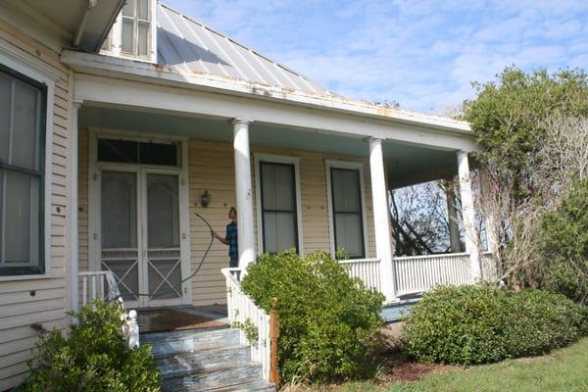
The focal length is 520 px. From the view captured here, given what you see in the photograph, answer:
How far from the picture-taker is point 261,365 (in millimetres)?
6199

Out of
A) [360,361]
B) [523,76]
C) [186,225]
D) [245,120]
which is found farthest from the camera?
[523,76]

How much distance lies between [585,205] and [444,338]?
4.11 meters

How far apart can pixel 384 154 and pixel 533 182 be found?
3.18 metres

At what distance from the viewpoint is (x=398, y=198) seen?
2356 centimetres

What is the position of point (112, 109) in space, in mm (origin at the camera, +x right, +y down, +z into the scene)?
(-2714, -1295, 7824)

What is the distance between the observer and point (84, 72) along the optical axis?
6699mm

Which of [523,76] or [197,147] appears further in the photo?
[523,76]

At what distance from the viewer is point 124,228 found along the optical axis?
9078 mm

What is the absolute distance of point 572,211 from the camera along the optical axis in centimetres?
959

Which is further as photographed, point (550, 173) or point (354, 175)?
point (354, 175)

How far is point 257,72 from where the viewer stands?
10797 mm

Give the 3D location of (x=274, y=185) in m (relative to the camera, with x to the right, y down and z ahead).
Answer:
(-0.40, -0.22, 11.02)

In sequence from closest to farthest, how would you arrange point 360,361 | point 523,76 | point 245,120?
point 360,361 < point 245,120 < point 523,76

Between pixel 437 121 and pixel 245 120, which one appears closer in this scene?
pixel 245 120

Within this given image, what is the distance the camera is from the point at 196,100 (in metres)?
7.61

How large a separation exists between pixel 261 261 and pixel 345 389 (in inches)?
80.2

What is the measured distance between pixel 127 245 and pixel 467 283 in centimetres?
653

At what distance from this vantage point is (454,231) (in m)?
13.7

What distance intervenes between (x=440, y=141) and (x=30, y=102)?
7.52 m

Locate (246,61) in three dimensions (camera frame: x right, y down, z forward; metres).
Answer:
(-1.02, -2.88, 11.22)

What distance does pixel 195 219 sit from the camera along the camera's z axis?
983 centimetres

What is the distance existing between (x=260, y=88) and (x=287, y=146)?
10.6 feet
